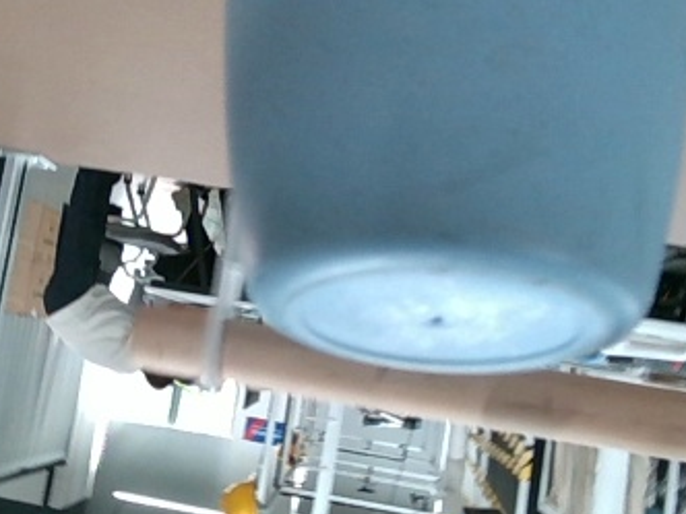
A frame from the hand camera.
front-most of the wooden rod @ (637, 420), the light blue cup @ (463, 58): light blue cup
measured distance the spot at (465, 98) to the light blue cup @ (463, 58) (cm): 0.5
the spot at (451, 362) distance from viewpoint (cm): 12.7
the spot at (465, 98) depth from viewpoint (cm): 10.4
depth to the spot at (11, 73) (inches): 22.5
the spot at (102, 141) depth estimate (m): 0.743
